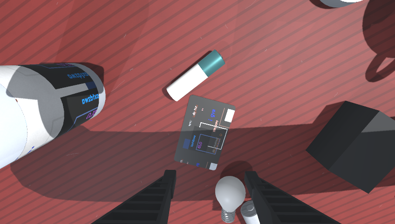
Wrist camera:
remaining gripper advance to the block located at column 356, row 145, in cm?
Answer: 5.4
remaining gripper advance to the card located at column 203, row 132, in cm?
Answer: 10.0
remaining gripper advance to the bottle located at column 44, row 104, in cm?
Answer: 1.4
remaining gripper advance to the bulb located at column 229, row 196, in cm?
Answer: 6.7
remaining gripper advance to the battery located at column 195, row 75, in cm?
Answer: 8.1
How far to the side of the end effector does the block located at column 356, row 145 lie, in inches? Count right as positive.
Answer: +5.6
